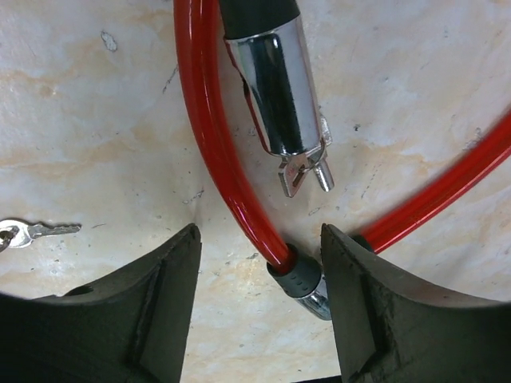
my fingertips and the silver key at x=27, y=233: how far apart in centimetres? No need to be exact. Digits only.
10
